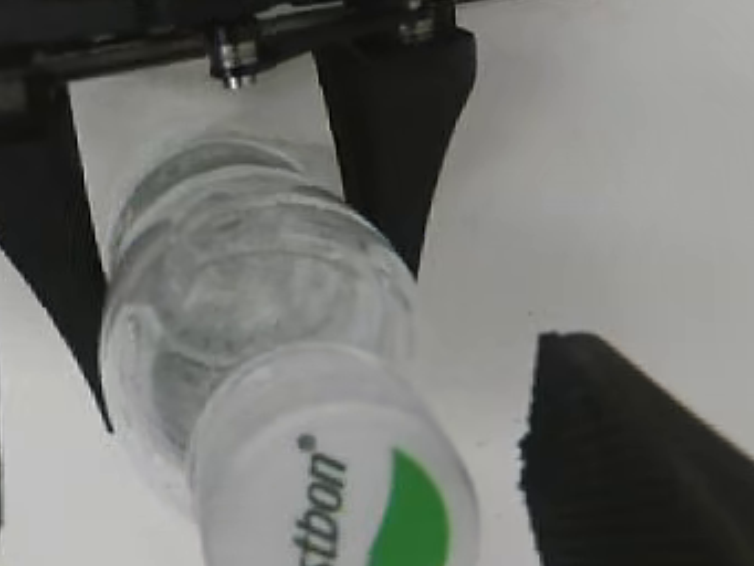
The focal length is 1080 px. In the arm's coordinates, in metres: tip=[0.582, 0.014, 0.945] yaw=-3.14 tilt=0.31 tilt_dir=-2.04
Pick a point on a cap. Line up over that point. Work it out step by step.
Cap: pixel (348, 531)
Spot straight below the gripper: (271, 422)
Gap right in the picture ≈ 0.008 m
Gap up in the picture ≈ -0.012 m
Picture right, in the arm's axes = (cos(yaw), sin(yaw)) = (cos(-3.14), sin(-3.14)) = (-1.000, -0.002)
Picture up, in the arm's axes = (-sin(yaw), cos(yaw)) = (0.002, -1.000)
Move = gap right * picture right + gap up * picture up = 0.008 * (-1.000, -0.002) + (-0.012) * (0.002, -1.000) = (-0.008, 0.012) m
Target = tip + move = (0.582, 0.014) + (-0.008, 0.012) = (0.574, 0.026) m
Distance to move = sqrt((-0.008)^2 + 0.012^2) = 0.014 m
Lined up already (within 0.02 m)? 0.014 < 0.02, so yes
